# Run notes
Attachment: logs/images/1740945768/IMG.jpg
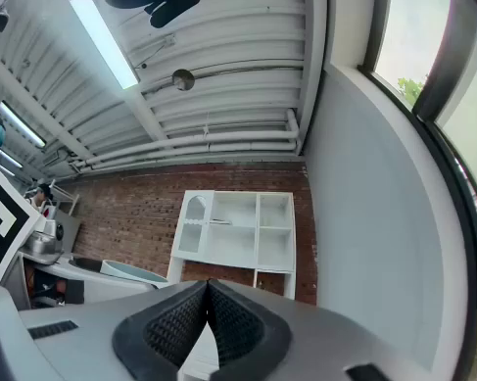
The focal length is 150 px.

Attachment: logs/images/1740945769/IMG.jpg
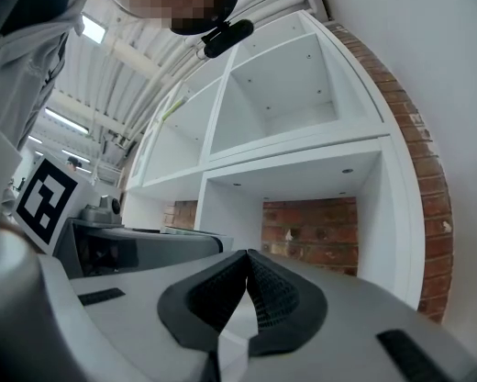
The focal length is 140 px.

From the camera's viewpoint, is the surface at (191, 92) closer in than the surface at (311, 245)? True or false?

false

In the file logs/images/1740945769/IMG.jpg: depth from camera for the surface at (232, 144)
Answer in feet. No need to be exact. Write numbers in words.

one foot

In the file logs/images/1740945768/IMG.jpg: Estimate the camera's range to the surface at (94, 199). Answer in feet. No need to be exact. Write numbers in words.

six feet

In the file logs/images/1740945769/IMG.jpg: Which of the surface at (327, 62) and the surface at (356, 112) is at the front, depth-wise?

the surface at (356, 112)

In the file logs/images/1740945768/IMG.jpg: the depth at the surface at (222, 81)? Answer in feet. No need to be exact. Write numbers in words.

five feet

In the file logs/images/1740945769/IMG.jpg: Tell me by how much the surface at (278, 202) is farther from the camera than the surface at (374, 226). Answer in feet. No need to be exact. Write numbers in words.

one foot

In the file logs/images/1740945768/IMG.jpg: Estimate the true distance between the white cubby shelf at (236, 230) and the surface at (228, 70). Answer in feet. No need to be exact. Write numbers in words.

five feet

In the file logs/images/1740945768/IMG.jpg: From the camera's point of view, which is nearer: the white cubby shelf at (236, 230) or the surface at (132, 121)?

the white cubby shelf at (236, 230)

